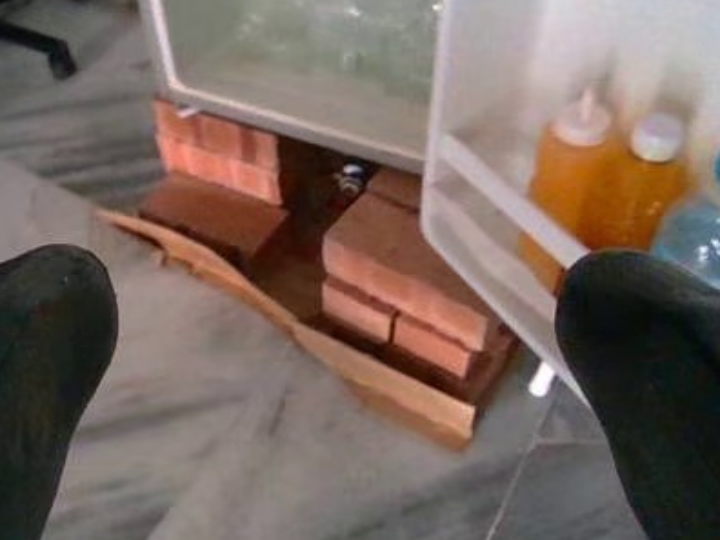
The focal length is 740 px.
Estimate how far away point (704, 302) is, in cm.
7.8
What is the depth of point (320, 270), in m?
0.96
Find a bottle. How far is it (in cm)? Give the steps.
Pixel: (646, 177)
Opposite edges: (608, 165), (668, 206)
Apparent size = √((668 − 608)² + (206 − 165)²) = 73 px
Real size ≈ 4.5 cm
Depth = focal length × real size ÷ apparent size = 740 × 4.5 ÷ 73 = 45.6 cm
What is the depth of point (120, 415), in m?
0.86
